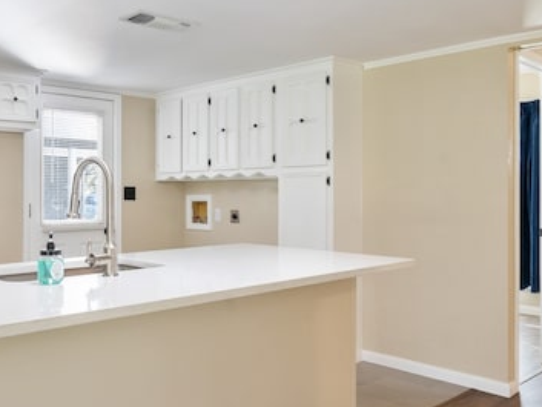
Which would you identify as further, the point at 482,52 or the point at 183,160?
the point at 183,160

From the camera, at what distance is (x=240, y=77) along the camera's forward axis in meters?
4.64

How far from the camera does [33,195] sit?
14.6 ft

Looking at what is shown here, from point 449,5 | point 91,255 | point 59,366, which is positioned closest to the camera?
point 59,366

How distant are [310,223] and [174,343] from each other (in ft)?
7.54

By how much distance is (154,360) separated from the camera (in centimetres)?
198

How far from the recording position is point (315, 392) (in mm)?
2657

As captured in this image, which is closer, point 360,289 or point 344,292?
point 344,292

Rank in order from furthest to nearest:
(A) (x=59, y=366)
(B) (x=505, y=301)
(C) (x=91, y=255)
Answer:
(B) (x=505, y=301) → (C) (x=91, y=255) → (A) (x=59, y=366)

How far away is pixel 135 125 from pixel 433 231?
2807mm

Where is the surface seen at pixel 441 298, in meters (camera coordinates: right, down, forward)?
(1.11, 0.63, 4.03)

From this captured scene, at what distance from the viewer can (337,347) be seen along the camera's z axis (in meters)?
2.77

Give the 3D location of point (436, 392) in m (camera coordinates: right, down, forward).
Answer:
(1.02, 1.18, 3.80)

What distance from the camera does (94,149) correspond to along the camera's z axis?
5.00 meters

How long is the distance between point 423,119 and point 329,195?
806 mm

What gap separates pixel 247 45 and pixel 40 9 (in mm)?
1345

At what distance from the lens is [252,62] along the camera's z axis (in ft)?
13.6

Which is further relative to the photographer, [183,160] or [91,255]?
[183,160]

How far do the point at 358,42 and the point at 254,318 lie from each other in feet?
6.86

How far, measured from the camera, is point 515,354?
12.6 feet

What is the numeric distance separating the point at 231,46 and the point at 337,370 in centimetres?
209

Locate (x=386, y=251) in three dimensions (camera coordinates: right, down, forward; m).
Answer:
(0.81, 0.34, 4.28)

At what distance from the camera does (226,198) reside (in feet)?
17.1
